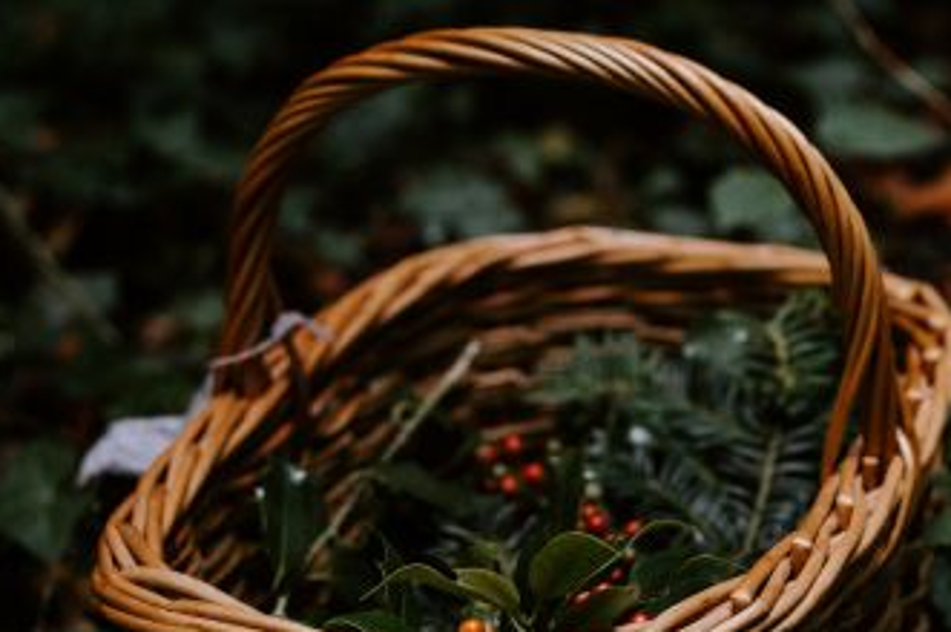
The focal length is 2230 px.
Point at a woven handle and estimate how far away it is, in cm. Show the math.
Position in the image: (590, 73)
Edges: (262, 136), (871, 245)
Size in the image = sqrt((871 - 262)^2 + (245 - 136)^2) = 619 px
True size ≈ 22.0 cm
Distance = focal length * true size / size in the image = 2230 * 22.0 / 619 = 79.3 cm
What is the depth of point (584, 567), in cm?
75.9
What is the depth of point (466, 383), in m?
0.969
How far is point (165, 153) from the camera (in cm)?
133.2
